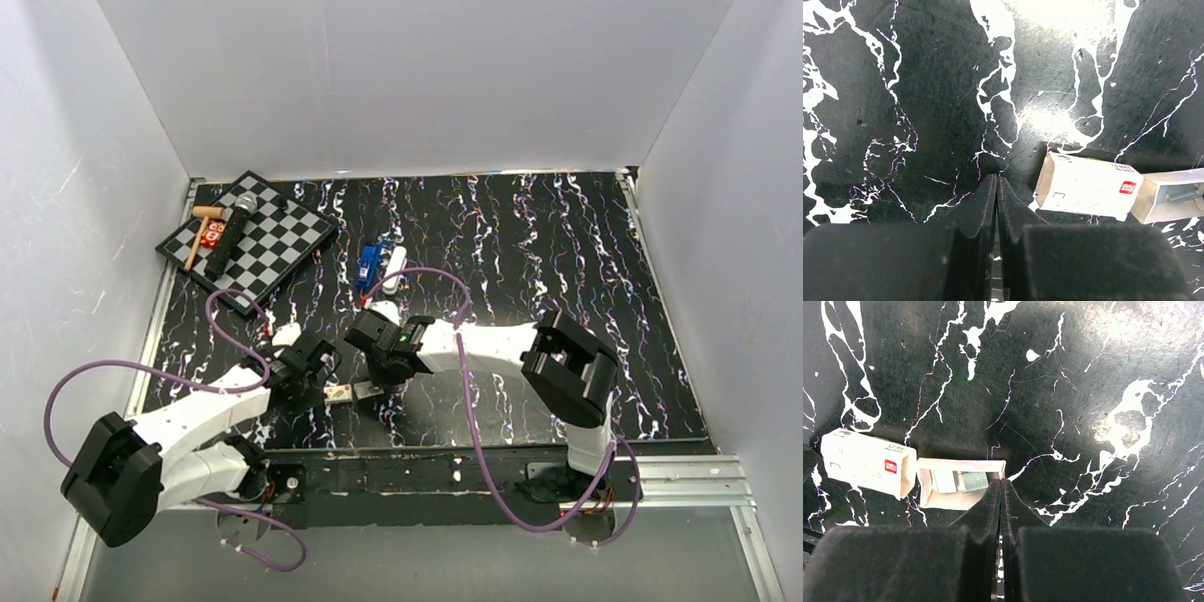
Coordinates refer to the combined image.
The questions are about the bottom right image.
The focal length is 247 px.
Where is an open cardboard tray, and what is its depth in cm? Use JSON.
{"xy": [953, 500], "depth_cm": 16.1}
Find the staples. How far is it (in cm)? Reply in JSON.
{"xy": [971, 482], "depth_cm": 16.0}
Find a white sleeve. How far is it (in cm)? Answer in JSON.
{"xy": [865, 463], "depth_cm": 15.0}
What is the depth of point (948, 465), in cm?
15.0
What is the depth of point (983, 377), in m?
0.133
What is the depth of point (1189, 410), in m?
0.122
